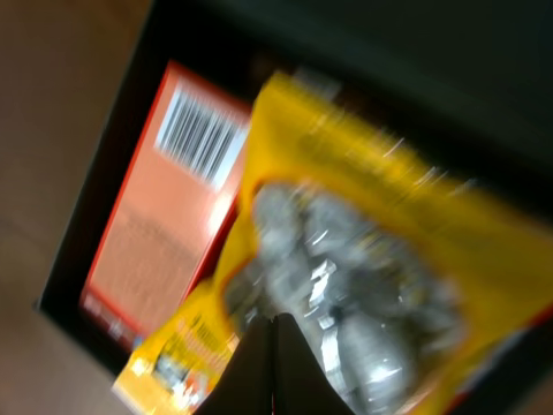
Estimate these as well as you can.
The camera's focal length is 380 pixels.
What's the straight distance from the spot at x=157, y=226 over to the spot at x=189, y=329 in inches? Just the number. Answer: 2.0
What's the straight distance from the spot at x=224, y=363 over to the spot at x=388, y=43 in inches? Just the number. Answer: 6.8
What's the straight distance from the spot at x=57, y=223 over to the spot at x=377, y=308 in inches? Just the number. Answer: 10.5
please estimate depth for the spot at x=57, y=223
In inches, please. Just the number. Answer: 11.4
